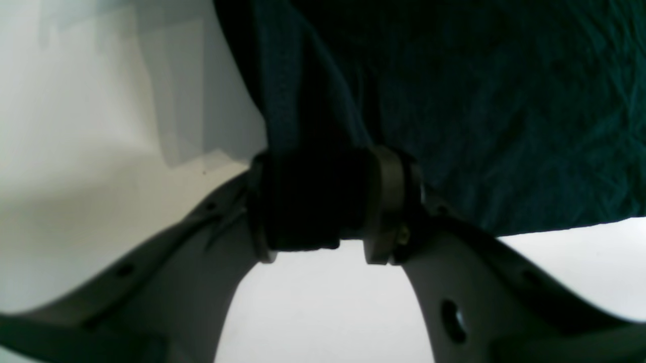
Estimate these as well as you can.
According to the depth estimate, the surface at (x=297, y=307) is 5.2 in from the camera.
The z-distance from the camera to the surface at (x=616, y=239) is 6.7 in.
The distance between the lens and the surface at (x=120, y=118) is 4.3 in.
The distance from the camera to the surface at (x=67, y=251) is 4.2 in.
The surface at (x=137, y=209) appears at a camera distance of 4.4 in.
